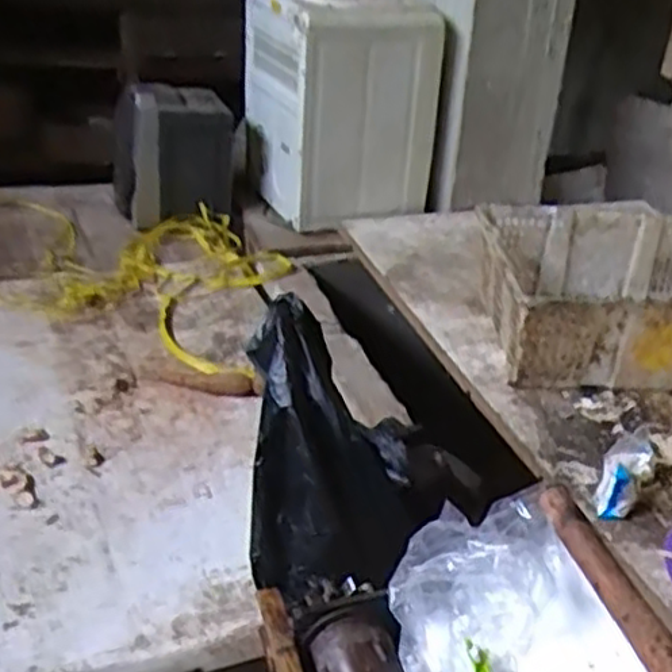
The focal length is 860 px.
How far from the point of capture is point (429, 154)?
69.09 inches

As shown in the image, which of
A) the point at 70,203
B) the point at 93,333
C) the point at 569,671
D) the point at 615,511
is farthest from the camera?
the point at 70,203

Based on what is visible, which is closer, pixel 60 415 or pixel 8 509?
pixel 8 509

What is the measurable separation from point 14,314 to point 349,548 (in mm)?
808

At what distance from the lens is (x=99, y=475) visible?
1112 mm

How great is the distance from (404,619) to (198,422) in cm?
68.1

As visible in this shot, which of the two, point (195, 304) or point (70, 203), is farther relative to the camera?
point (70, 203)

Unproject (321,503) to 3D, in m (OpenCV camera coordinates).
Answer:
(-0.015, 0.171, 0.877)

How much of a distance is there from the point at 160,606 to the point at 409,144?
1068 mm

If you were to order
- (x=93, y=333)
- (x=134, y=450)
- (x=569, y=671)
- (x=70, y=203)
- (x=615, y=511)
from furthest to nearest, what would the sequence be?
(x=70, y=203) → (x=93, y=333) → (x=134, y=450) → (x=615, y=511) → (x=569, y=671)

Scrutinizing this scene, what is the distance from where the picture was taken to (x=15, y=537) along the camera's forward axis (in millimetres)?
1028

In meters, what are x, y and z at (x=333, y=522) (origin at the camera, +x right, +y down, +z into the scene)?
(-0.003, 0.192, 0.881)

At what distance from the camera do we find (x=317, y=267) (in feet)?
5.50

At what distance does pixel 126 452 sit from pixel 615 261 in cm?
88.2

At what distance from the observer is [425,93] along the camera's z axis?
1.67 meters

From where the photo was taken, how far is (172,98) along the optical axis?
5.637 ft

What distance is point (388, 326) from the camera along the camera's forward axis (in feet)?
5.43

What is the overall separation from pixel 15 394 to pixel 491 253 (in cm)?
76.1

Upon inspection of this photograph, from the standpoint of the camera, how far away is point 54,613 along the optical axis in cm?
92.3

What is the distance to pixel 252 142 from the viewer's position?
1.90 metres

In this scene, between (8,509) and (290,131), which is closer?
(8,509)

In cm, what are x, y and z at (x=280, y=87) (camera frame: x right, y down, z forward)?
(-10.5, -48.0, 170.2)

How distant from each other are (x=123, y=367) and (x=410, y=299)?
486 mm
